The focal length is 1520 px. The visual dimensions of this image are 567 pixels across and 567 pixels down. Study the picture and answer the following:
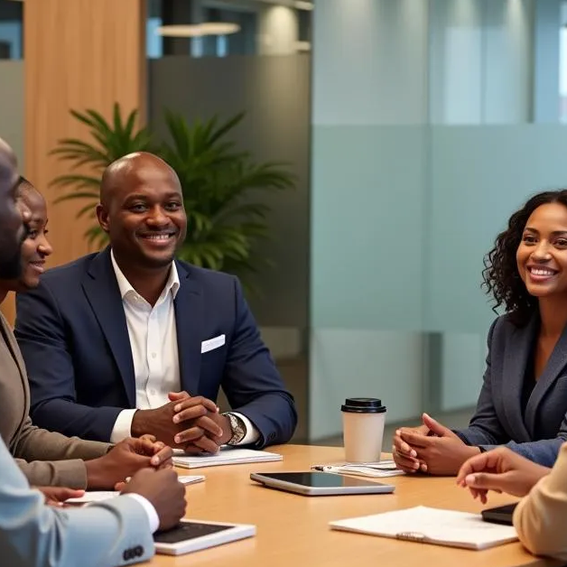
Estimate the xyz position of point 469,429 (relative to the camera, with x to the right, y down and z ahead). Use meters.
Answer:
(0.46, 0.36, 3.76)

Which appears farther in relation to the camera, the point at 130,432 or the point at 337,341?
the point at 337,341

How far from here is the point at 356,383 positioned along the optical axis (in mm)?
9272

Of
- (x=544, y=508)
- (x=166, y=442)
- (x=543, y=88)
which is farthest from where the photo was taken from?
(x=543, y=88)

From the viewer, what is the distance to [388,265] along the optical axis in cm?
917

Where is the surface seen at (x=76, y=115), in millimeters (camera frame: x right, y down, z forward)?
(-1205, -980, 8898)

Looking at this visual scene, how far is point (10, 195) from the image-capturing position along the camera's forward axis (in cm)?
243

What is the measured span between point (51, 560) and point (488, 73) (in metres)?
6.99

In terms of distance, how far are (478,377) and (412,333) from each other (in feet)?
1.62

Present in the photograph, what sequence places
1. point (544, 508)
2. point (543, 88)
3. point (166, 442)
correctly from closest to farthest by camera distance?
point (544, 508), point (166, 442), point (543, 88)

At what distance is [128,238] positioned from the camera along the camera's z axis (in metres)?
4.01

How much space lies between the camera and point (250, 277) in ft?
30.0

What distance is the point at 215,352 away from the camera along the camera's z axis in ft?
13.2

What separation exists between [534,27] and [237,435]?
552 centimetres

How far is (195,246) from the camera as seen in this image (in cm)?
846

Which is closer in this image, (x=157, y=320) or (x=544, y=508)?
(x=544, y=508)

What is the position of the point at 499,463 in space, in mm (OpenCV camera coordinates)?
(416, 346, 2903)

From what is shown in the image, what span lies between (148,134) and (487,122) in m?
1.99

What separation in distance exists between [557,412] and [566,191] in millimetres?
593

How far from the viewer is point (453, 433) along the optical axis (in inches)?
137

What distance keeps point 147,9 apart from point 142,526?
23.8 feet

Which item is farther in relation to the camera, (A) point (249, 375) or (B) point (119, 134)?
(B) point (119, 134)

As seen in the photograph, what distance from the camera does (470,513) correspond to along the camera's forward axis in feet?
9.42
